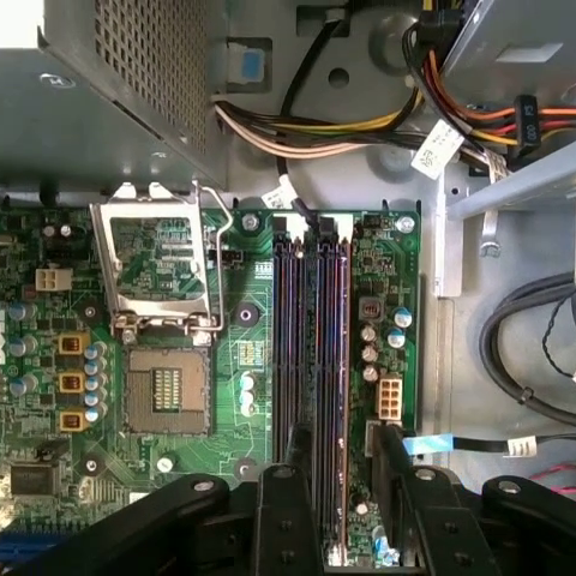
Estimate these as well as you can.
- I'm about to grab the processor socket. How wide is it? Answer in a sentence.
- Edge to edge, the processor socket spans 0.040 meters.
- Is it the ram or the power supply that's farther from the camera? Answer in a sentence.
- Out of the ram and the power supply, the one further from the camera is the ram.
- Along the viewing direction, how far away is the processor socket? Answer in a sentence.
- In this image, the depth of the processor socket is roughly 0.226 meters.
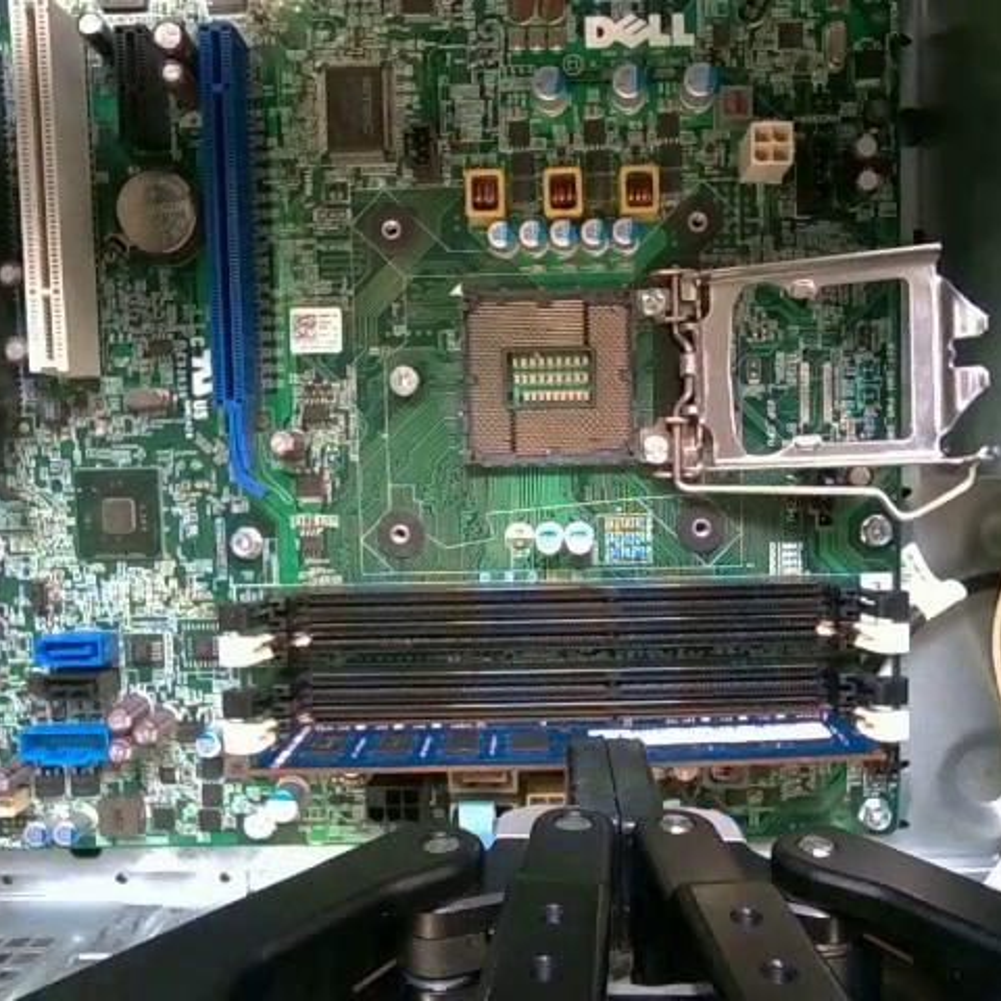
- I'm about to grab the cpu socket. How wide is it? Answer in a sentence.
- Edge to edge, the cpu socket spans 0.040 meters.
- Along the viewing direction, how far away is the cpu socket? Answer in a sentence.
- In this image, the depth of the cpu socket is roughly 0.204 meters.
